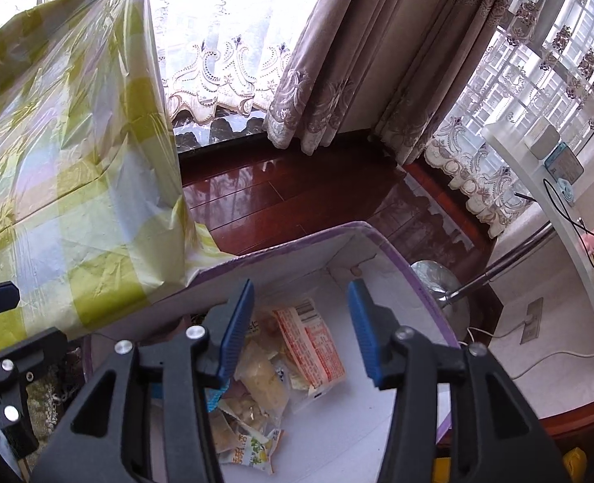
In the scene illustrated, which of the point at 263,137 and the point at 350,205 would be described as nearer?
the point at 263,137

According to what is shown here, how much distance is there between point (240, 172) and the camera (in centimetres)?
108.5

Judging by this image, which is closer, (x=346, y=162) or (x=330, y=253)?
(x=330, y=253)

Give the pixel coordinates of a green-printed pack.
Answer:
[253,450]

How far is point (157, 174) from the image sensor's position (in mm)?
163

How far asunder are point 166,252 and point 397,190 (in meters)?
1.454

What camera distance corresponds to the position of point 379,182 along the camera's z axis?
1376mm

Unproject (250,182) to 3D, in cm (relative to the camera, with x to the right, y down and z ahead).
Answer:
(-20.6, -25.3, 107.4)

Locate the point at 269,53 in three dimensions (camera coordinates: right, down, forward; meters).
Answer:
(-0.118, -0.763, 0.828)

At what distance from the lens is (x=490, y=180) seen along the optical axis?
106.4cm

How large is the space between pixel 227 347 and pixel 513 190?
4.981ft

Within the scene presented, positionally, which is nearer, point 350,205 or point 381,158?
point 350,205

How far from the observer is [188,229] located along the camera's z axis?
197mm

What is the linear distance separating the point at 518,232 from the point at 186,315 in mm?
1468

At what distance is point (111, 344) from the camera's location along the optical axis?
17.4cm

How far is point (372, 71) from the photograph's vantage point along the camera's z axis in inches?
37.80

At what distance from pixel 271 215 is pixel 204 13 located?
0.819m

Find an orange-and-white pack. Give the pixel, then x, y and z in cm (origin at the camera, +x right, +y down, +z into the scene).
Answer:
(313, 340), at (1.7, 10.3, 24.8)

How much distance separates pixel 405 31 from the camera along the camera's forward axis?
2.573ft
